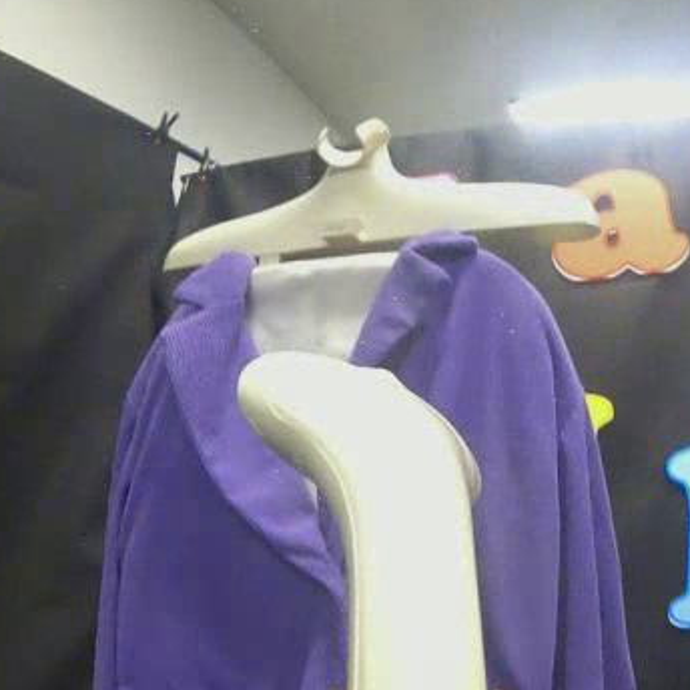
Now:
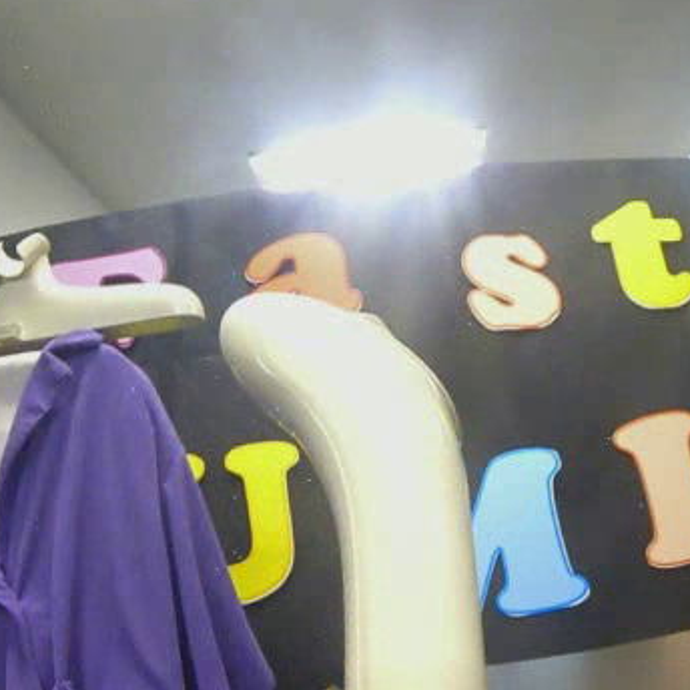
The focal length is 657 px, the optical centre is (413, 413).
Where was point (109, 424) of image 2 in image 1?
[494, 348]
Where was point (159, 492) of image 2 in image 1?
[556, 442]
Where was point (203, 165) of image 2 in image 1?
[465, 110]
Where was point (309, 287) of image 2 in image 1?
[633, 227]
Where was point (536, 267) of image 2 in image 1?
out of view
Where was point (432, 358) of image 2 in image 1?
out of view
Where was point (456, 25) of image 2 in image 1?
out of view
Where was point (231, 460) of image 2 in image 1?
hidden
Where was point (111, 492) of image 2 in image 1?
[496, 436]
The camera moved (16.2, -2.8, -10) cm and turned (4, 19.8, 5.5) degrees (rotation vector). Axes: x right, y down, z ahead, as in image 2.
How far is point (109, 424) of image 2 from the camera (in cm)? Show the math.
In image 1: (494, 348)
Lens distortion: too large to triangulate
Depth by eye ≈ 51.8 cm
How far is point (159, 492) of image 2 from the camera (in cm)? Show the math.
In image 1: (556, 442)
Lens distortion: too large to triangulate
Depth by eye ≈ 51.3 cm
